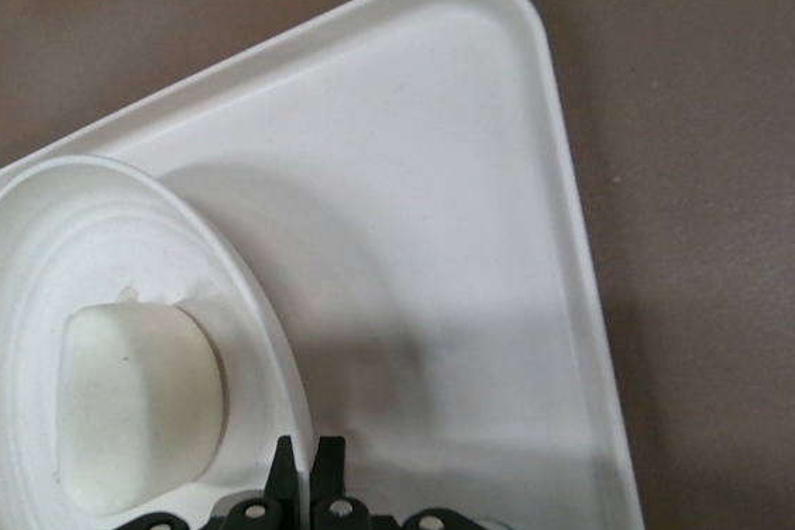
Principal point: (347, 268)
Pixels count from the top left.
Prompt: Suppose the camera sits at the origin with axes x right, y down, z forward. Where, in m, is the bun?
Response: (-0.065, 0.042, 0.167)

